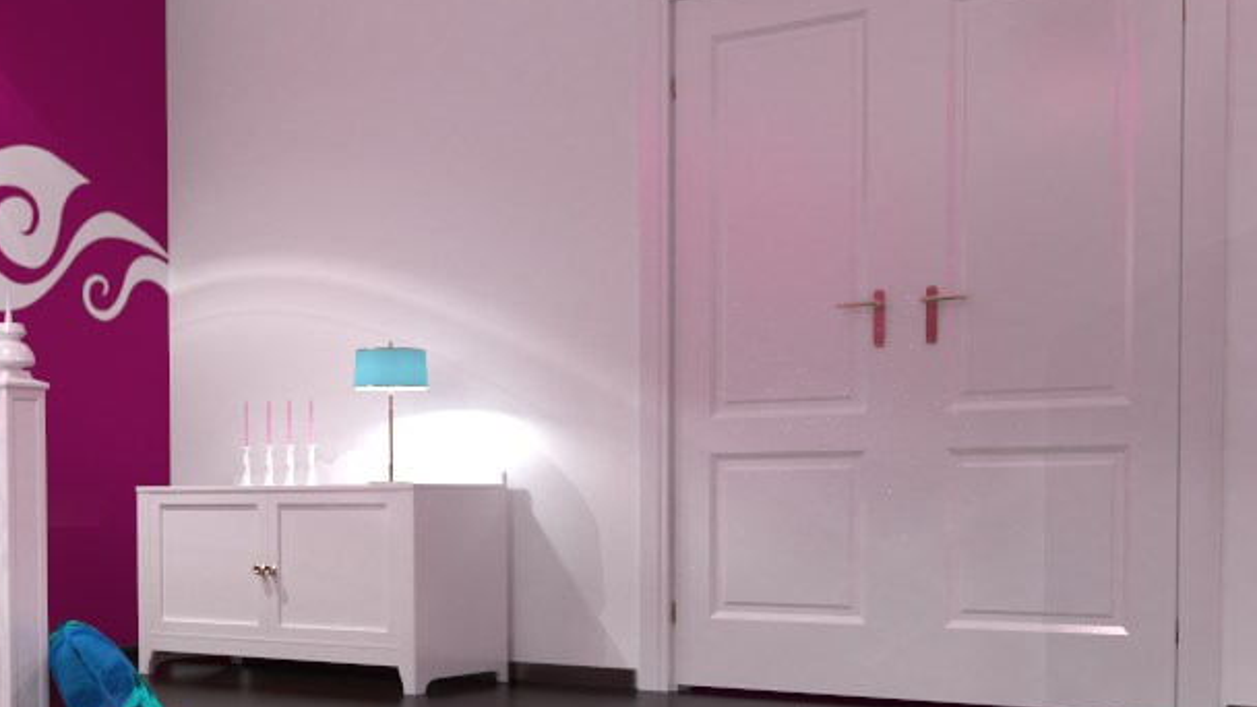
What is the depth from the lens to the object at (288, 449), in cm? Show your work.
Edge pixels: (268, 401), (268, 486)
Actual size parallel to the image plane ≈ 27.9 cm
Size in pixels = 486 − 401 = 85 px
Focal length ≈ 1830 px
Depth = focal length × actual size ÷ size in pixels = 1830 × 27.9 ÷ 85 = 600.7 cm
